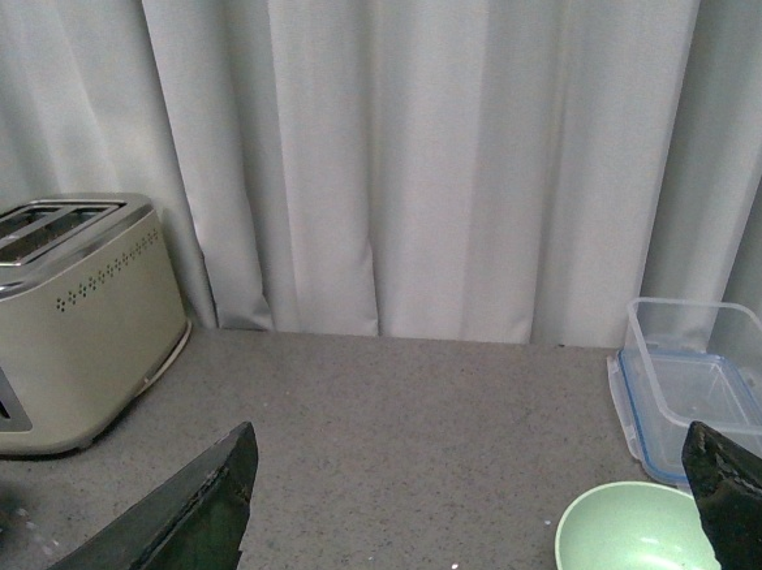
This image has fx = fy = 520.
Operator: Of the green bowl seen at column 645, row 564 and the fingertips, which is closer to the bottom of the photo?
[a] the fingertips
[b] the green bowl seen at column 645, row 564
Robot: [b] the green bowl seen at column 645, row 564
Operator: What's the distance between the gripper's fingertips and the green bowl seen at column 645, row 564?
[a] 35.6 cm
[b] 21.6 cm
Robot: [a] 35.6 cm
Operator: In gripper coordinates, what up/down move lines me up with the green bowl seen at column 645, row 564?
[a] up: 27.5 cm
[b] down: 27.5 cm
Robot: [b] down: 27.5 cm
